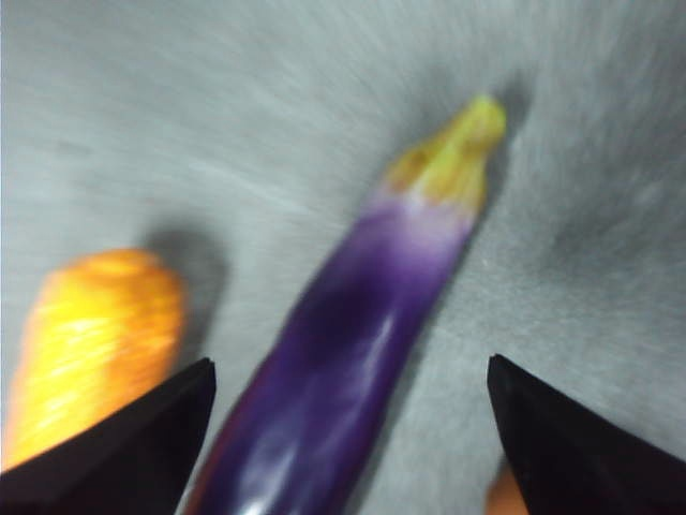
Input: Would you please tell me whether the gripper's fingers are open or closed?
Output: Open
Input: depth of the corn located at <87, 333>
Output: 15.7 centimetres.
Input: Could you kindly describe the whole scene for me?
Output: A long, shiny purple eggplant lies diagonally on a plain grey surface, between two dark gripper fingers that come in from the lower corners. To its left is a bumpy yellow-orange object that looks like corn, and a bit of something orange peeks out beside the right finger. The image is somewhat blurry.
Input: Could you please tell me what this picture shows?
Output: It shows a purple eggplant with a yellow-green stem on a grey surface, with a bumpy yellow-orange object to its left and dark gripper fingers at the lower edges.
